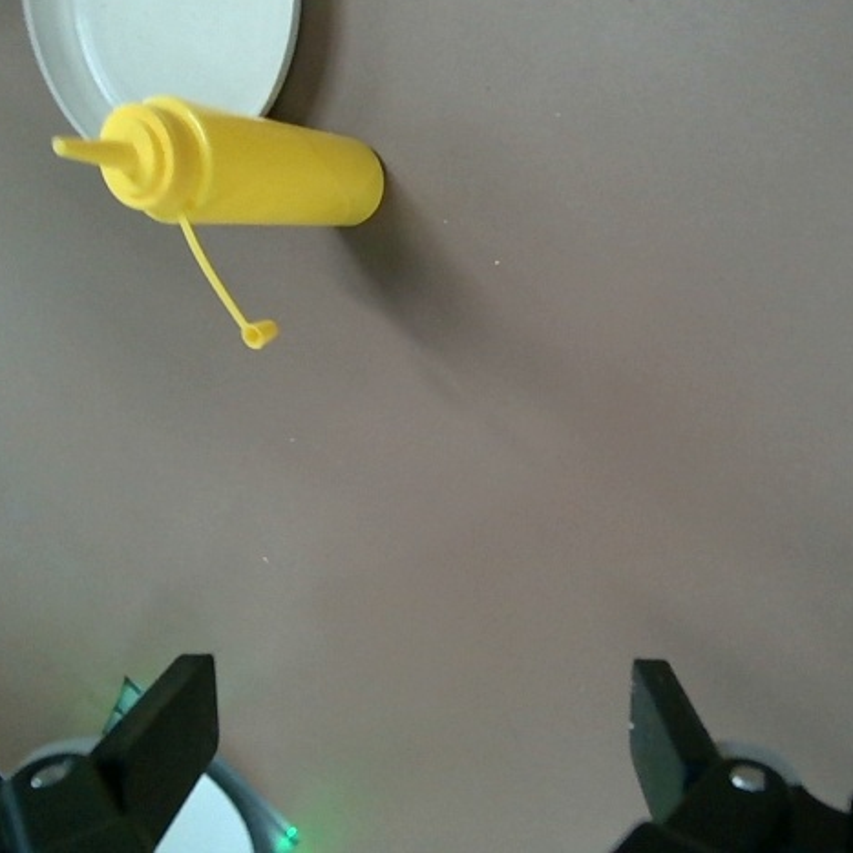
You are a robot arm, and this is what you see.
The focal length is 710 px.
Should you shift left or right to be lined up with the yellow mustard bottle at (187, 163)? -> left
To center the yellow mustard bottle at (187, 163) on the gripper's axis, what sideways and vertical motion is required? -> 9.7 centimetres to the left / 14.3 centimetres up
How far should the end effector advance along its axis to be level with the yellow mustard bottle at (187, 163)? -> ~11.8 centimetres
